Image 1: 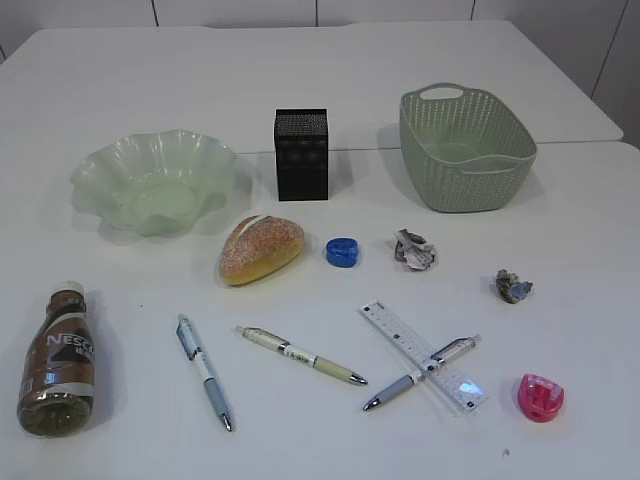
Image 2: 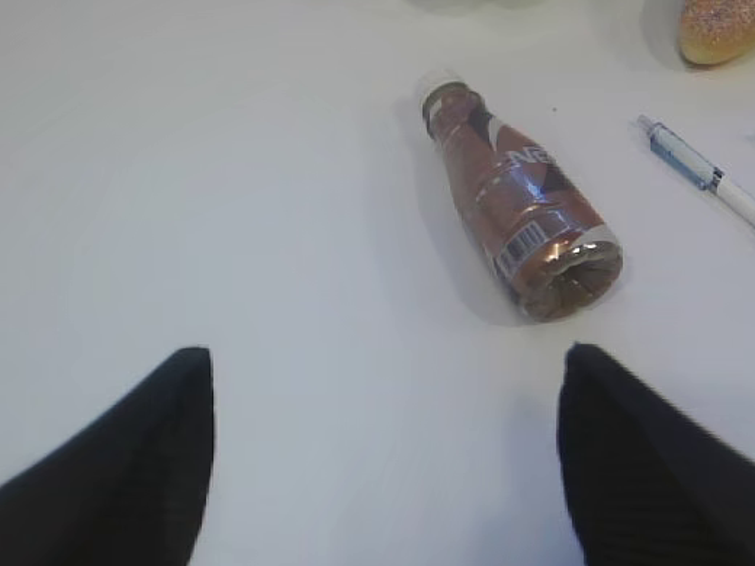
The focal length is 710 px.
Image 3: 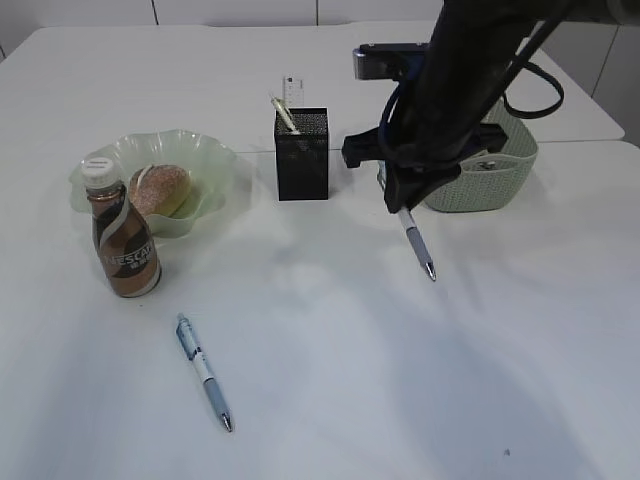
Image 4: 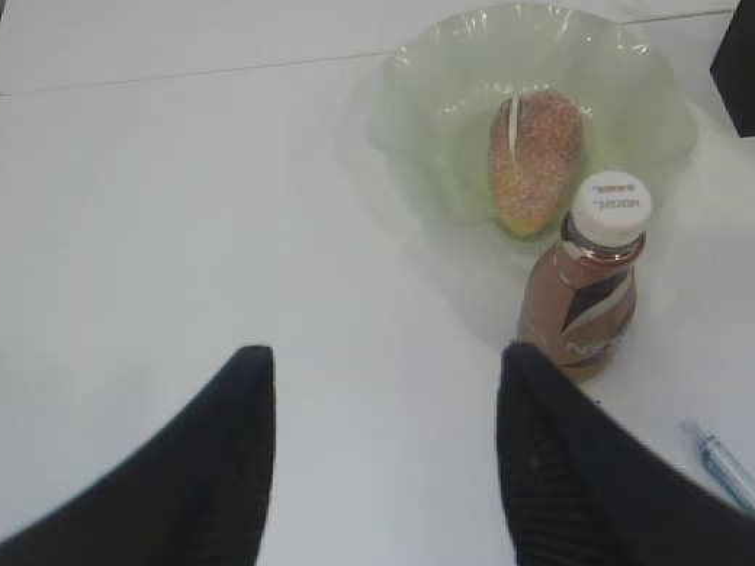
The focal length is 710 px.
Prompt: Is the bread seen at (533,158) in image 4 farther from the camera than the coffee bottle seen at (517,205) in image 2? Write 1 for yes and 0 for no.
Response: 1

